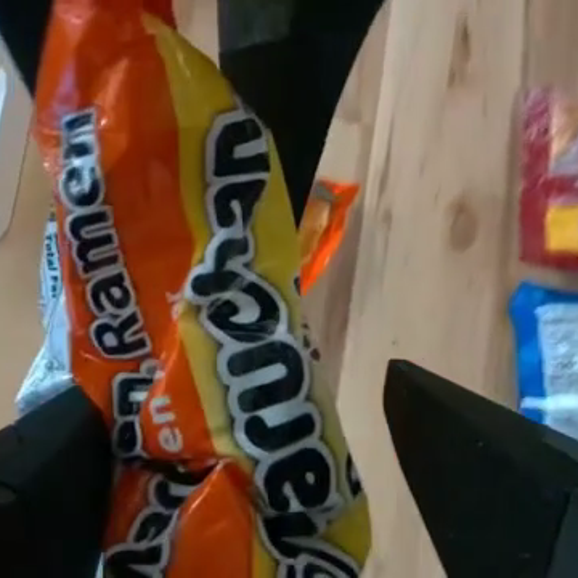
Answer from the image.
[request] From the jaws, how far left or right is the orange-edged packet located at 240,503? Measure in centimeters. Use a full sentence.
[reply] Lining my fingers up with the orange-edged packet located at 240,503 takes a sideways move of 0.7 cm to the left.
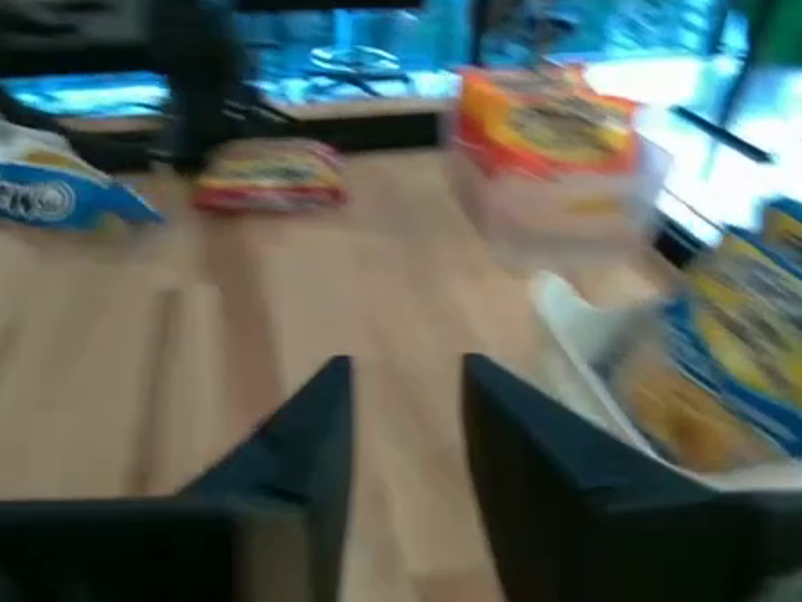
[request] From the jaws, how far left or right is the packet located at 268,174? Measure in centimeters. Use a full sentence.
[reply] Lining my fingers up with the packet located at 268,174 takes a sideways move of 9.2 cm to the left.
